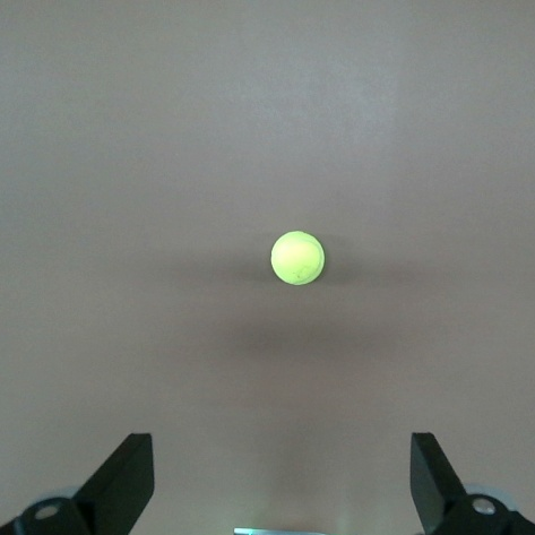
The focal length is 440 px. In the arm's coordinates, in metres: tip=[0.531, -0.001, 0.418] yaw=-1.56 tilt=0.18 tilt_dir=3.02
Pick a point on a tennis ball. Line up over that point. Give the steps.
Tennis ball: at (299, 257)
Where the gripper would land: (309, 246)
Gap right in the picture ≈ -0.013 m
Gap up in the picture ≈ -0.012 m
Picture right, in the arm's axes = (cos(yaw), sin(yaw)) = (cos(-1.56), sin(-1.56)) = (0.011, -1.000)
Picture up, in the arm's axes = (-sin(yaw), cos(yaw)) = (1.000, 0.011)
Move = gap right × picture right + gap up × picture up = -0.013 × (0.011, -1.000) + (-0.012) × (1.000, 0.011) = (-0.012, 0.013) m
Target = tip + move = (0.531, -0.001) + (-0.012, 0.013) = (0.519, 0.012) m
Length of the move = √((-0.012)² + 0.013²) = 0.018 m
Lined up before moving (within 0.02 m)? 0.018 < 0.02, so yes
